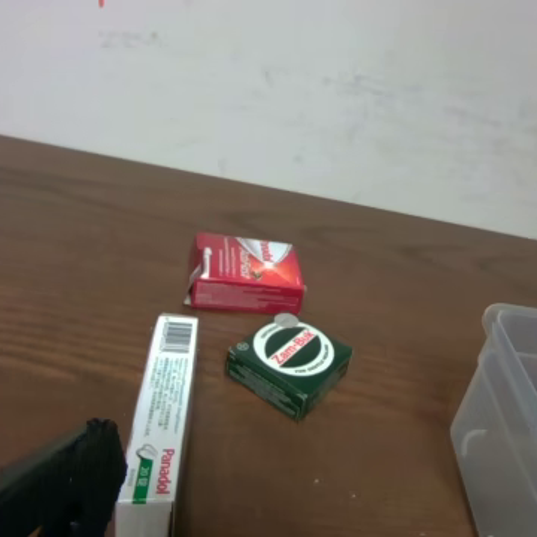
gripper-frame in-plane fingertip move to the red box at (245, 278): left: 75 mm; down: 100 mm
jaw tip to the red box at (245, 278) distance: 294 mm
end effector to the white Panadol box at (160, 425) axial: 100 mm
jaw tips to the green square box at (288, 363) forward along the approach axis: 189 mm
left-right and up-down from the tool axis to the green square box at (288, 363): left: 34 mm; down: 123 mm
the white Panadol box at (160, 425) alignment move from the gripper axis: left: 84 mm; down: 92 mm
